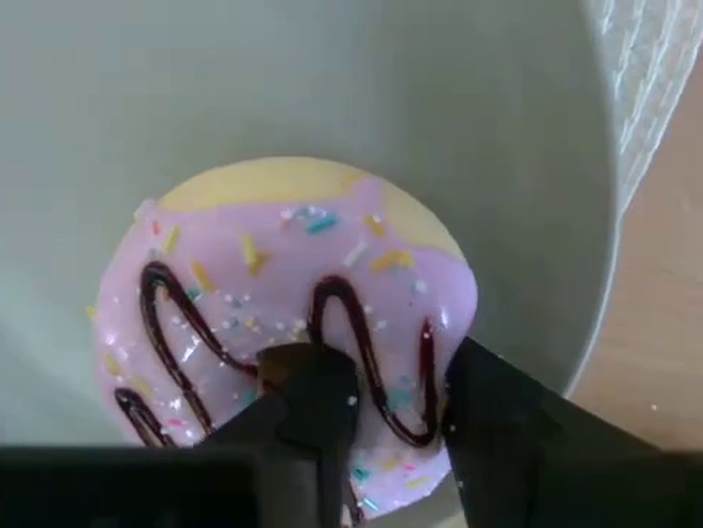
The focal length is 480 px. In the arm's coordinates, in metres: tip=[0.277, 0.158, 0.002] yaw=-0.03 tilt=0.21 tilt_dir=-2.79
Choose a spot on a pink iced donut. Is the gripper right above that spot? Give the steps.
Pink iced donut: at (270, 308)
Going straight down, the gripper lands at: (401, 343)
Error right in the image ≈ -0.022 m
Error up in the image ≈ 0.019 m
Image right, in the arm's axes = (cos(yaw), sin(yaw)) = (cos(-0.03), sin(-0.03)) = (1.000, -0.030)
Image up, in the arm's axes = (-sin(yaw), cos(yaw)) = (0.030, 1.000)
Move = error right * image right + error up * image up = -0.022 * (1.000, -0.030) + 0.019 * (0.030, 1.000) = (-0.021, 0.020) m
Target = tip + move = (0.277, 0.158) + (-0.021, 0.020) = (0.256, 0.178) m
Length of the move = sqrt((-0.021)^2 + 0.020^2) = 0.029 m
Lined up (within 0.02 m)? 0.029 >= 0.02, so no
